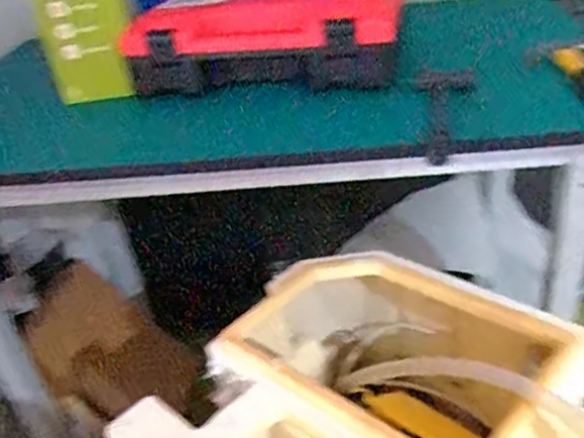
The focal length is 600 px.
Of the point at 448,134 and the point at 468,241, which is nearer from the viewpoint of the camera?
the point at 448,134

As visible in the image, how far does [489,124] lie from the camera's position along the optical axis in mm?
826

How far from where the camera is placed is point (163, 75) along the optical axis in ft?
2.76

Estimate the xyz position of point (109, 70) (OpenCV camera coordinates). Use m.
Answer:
(-0.254, -0.207, 0.851)

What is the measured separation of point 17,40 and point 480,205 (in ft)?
3.10

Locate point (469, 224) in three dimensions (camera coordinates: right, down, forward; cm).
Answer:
(36.9, 1.2, 124.3)

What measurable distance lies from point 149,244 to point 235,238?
0.636 feet

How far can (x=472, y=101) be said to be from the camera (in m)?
0.84

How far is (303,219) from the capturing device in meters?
1.42

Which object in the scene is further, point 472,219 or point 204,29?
point 472,219

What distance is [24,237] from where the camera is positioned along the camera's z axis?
3.742 feet

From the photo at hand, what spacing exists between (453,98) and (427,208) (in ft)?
1.48

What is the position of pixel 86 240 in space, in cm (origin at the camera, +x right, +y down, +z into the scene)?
(-41.1, 4.3, 122.4)

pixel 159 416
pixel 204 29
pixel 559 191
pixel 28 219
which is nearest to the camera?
pixel 159 416

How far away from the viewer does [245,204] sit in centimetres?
133.7

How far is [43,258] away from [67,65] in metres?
0.48

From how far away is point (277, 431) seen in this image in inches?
22.70

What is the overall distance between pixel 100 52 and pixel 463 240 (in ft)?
2.60

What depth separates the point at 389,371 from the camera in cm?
64.5

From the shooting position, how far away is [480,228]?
4.057 feet

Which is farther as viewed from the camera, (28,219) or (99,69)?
(28,219)

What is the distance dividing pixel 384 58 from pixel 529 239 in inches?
23.03

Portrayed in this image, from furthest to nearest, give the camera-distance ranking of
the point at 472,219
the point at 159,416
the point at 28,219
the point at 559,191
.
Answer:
the point at 472,219, the point at 28,219, the point at 559,191, the point at 159,416
